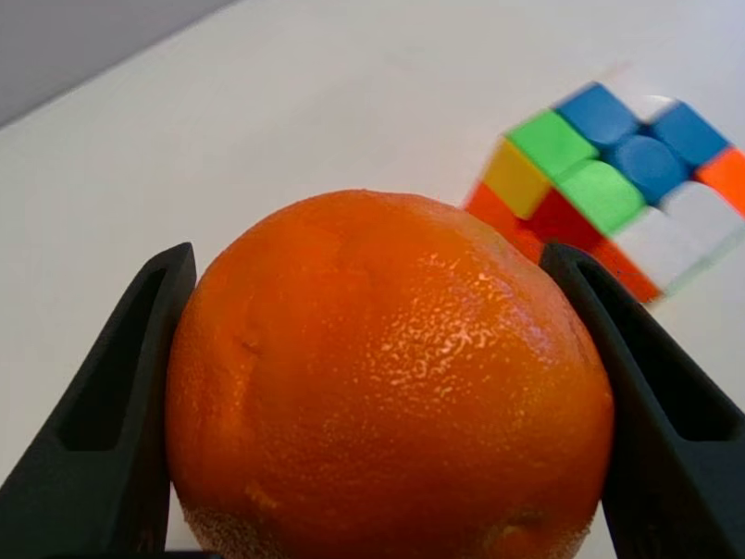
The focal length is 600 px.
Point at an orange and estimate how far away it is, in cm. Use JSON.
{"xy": [389, 406], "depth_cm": 6.8}
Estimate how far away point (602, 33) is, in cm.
26.3
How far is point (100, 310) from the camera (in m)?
0.18
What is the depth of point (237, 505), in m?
0.07
